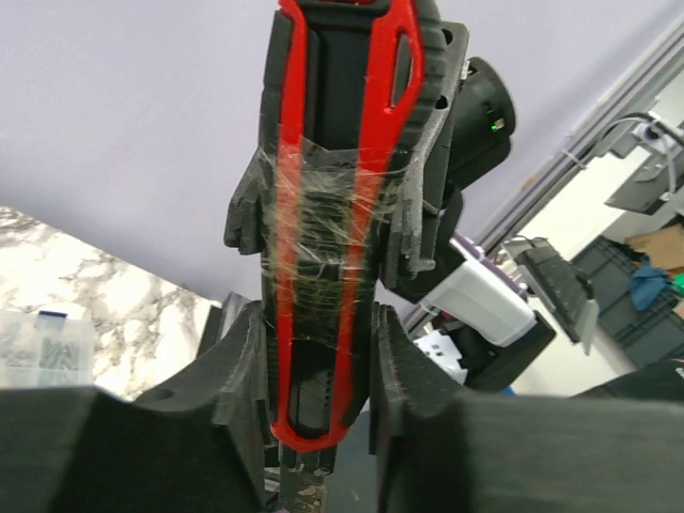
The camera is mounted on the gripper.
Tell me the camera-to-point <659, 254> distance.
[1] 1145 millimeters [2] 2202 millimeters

2

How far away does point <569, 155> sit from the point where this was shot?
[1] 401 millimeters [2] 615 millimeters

2

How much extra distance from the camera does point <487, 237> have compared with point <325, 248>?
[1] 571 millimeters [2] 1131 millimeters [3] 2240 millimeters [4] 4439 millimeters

1

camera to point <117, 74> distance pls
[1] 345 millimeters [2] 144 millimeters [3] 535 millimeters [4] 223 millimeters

3

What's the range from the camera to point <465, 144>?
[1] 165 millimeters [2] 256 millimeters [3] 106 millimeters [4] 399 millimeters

2

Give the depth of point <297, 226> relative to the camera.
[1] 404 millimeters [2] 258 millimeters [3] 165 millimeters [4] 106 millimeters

4

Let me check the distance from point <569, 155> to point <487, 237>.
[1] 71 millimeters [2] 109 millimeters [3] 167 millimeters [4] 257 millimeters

3

